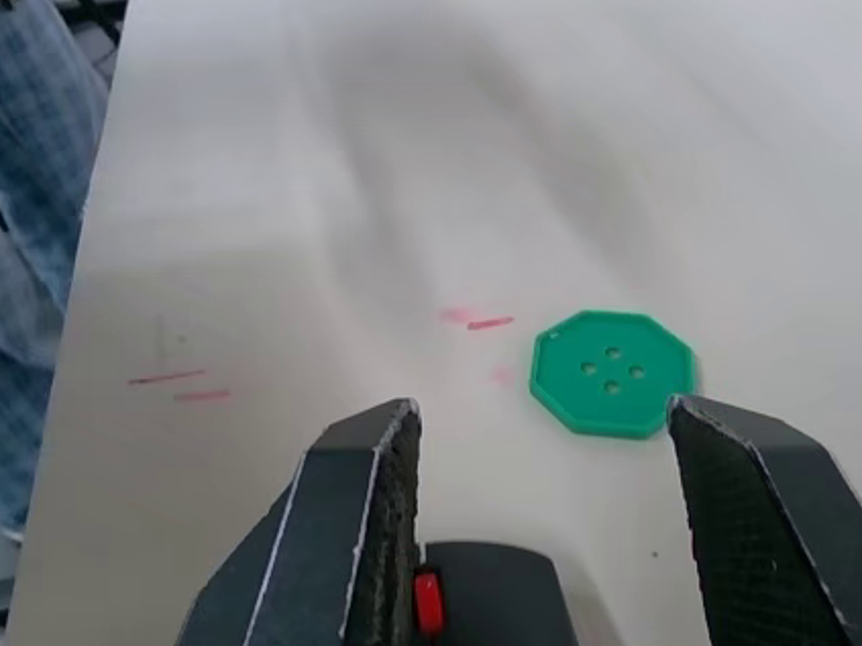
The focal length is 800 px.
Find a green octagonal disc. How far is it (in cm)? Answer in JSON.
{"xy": [610, 367], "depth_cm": 23.0}
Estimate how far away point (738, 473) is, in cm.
7.7
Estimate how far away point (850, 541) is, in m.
0.065
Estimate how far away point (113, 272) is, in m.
0.272
